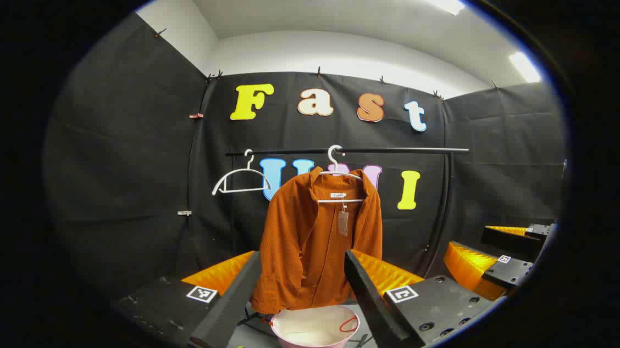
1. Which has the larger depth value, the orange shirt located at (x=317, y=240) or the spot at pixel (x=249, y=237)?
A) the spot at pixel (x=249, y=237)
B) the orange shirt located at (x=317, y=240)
A
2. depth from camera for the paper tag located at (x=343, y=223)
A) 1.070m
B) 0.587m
B
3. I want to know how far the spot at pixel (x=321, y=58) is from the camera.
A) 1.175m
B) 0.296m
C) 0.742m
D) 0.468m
A
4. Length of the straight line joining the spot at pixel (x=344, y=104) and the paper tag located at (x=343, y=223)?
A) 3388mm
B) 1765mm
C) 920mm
C
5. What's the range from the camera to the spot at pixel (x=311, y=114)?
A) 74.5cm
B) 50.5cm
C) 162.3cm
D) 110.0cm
D
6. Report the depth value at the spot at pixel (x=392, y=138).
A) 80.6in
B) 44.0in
B
